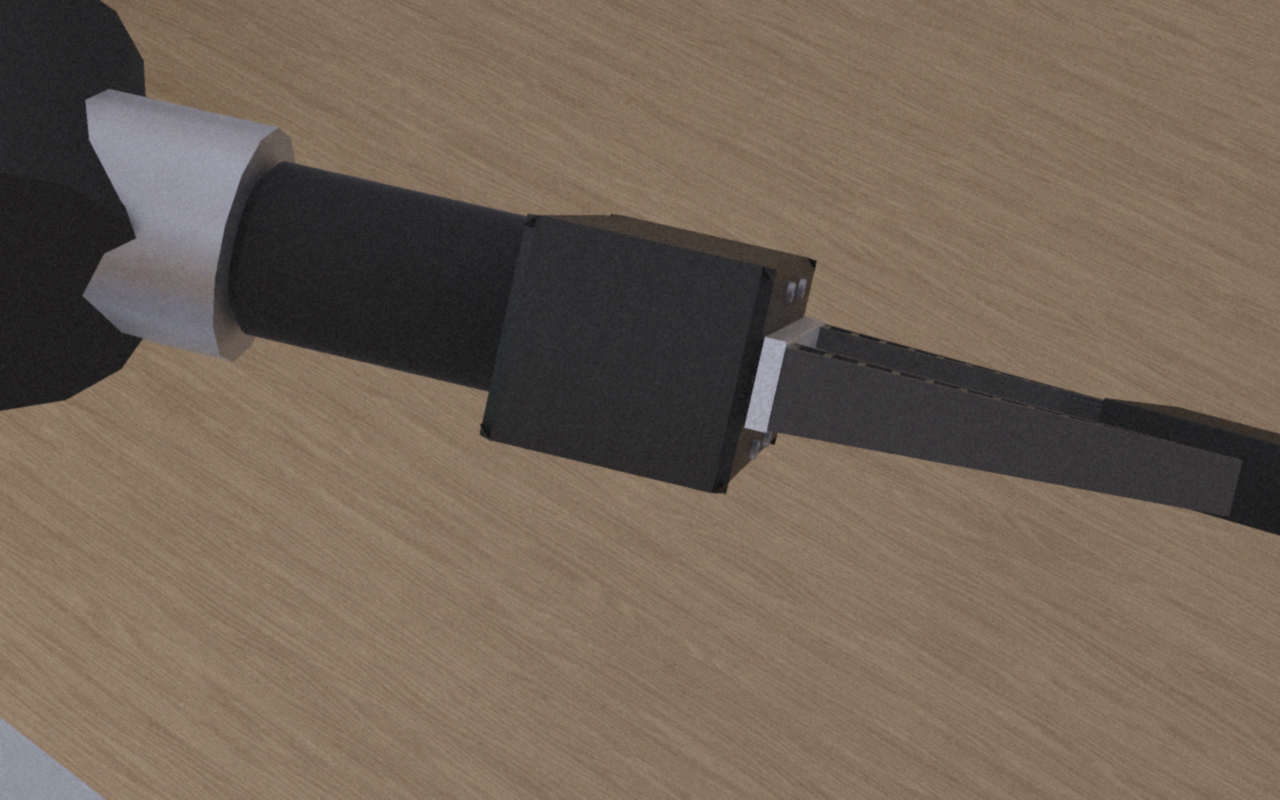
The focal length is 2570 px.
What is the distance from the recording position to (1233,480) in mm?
573

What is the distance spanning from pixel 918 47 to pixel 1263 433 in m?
1.88

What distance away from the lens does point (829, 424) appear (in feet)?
1.86

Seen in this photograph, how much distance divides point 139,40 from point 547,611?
33.78 inches

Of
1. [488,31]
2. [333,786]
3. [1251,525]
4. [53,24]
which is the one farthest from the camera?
[488,31]

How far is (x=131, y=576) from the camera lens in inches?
80.58

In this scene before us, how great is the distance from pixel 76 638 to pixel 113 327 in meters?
1.41

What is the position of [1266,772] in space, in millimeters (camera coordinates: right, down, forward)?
(453, 269, 1859)

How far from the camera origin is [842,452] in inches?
82.73

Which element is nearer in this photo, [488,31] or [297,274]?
[297,274]

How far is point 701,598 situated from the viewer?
6.564 feet

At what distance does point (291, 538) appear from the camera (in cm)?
206.6

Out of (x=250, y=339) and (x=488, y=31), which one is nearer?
(x=250, y=339)

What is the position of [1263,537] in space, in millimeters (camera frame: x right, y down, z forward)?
(489, 108, 2015)

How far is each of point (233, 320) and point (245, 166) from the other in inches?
1.66

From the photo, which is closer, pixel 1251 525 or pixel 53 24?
pixel 1251 525

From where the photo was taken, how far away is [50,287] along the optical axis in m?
0.63

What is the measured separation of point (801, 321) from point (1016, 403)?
0.312 feet

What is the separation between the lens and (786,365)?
22.30 inches

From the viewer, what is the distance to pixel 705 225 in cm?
230.3

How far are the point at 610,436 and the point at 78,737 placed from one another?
1.45 metres

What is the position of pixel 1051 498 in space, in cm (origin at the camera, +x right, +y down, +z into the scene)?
(32.9, 7.9, 205.5)

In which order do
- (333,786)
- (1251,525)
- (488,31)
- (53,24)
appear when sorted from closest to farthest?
(1251,525)
(53,24)
(333,786)
(488,31)
